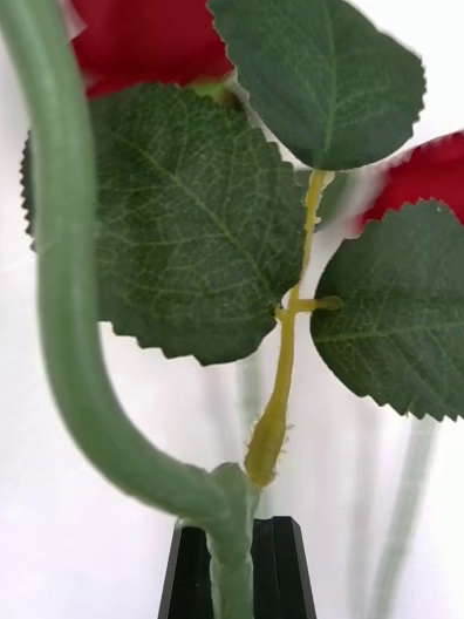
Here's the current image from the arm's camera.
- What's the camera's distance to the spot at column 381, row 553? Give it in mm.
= 293
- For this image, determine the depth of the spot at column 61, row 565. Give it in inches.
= 8.9
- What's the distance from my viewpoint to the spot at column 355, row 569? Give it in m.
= 0.286
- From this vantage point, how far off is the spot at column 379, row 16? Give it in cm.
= 28.3
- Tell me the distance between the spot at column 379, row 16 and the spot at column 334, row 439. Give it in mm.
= 266
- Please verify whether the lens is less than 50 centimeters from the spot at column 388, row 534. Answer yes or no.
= Yes.
